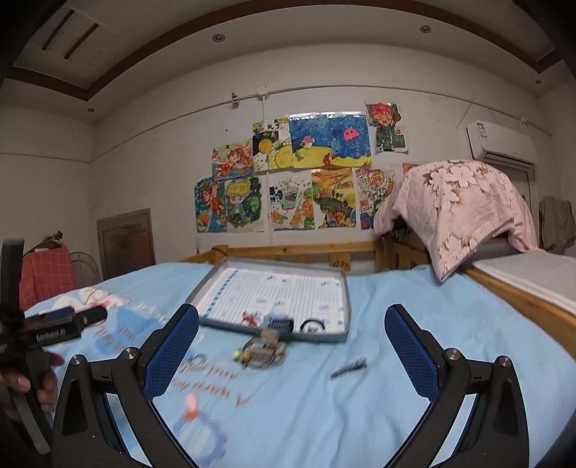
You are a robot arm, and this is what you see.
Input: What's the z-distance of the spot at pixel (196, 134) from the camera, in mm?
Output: Approximately 1417 mm.
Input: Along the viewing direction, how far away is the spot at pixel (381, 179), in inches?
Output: Approximately 49.6 in.
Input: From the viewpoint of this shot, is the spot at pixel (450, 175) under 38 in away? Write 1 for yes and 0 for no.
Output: 1
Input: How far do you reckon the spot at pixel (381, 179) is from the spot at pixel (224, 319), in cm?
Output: Estimated: 121.6 cm.
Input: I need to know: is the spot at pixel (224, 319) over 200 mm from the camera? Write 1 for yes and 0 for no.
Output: 1
